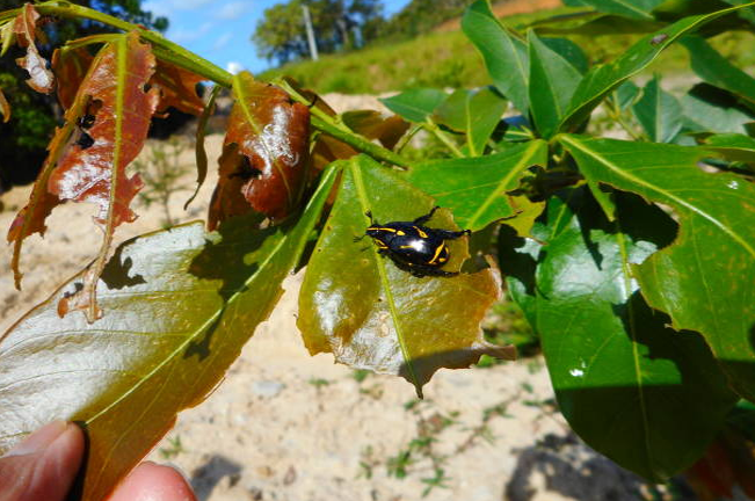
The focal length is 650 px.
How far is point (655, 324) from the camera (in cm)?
18.0
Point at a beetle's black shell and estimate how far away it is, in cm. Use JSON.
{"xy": [411, 242], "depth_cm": 16.3}
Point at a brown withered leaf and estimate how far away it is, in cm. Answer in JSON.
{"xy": [108, 149], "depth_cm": 14.7}
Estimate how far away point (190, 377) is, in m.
0.164
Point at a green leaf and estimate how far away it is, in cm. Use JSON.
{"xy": [622, 342], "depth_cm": 18.0}
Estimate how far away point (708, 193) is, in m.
0.166
